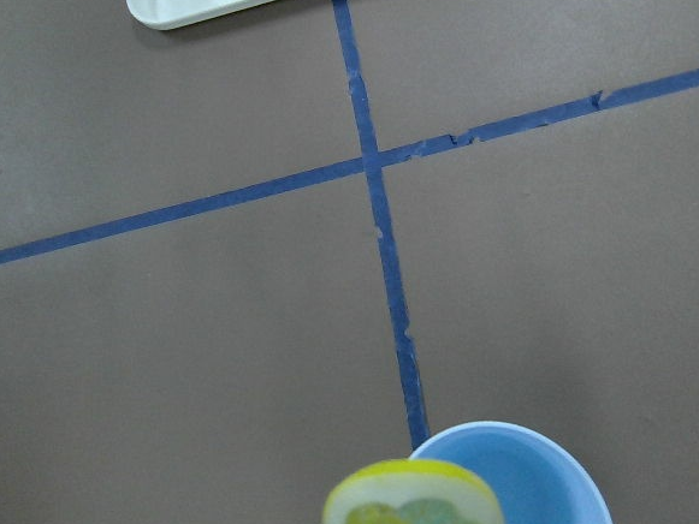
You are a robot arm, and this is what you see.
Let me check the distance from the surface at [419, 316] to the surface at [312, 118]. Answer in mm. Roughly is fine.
141 mm

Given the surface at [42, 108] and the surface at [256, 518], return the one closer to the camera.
the surface at [256, 518]

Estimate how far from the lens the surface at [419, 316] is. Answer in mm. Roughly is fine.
297 mm

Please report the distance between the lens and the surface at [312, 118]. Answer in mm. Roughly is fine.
344 mm

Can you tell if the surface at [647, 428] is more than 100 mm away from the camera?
yes

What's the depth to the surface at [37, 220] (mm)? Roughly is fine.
378 mm

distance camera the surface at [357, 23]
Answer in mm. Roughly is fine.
352 mm

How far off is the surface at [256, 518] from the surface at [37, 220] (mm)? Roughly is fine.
244 mm

